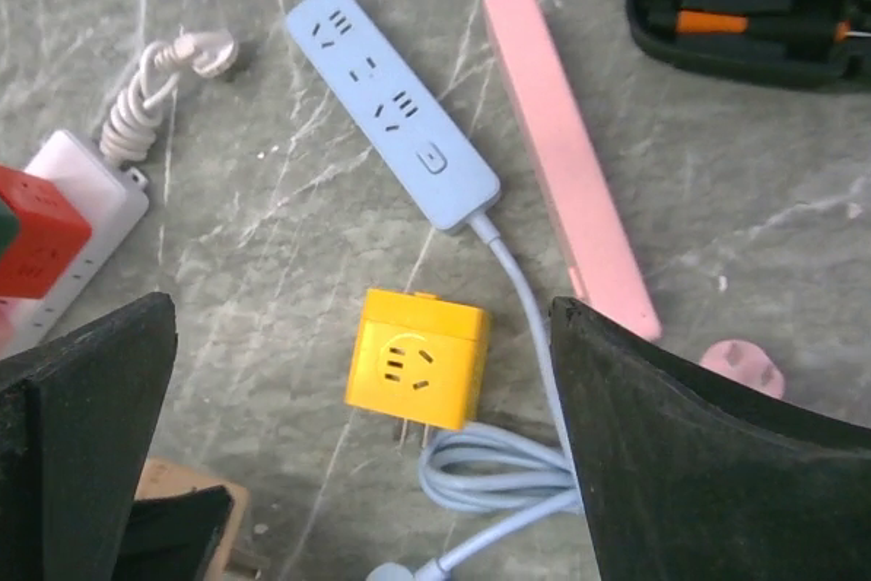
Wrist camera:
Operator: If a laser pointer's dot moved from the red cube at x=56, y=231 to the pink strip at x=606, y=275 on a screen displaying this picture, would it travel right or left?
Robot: Right.
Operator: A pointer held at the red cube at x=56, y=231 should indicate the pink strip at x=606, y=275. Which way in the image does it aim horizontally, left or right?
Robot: Right.
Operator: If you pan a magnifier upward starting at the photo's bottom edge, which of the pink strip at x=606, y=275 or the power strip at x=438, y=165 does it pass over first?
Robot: The pink strip.
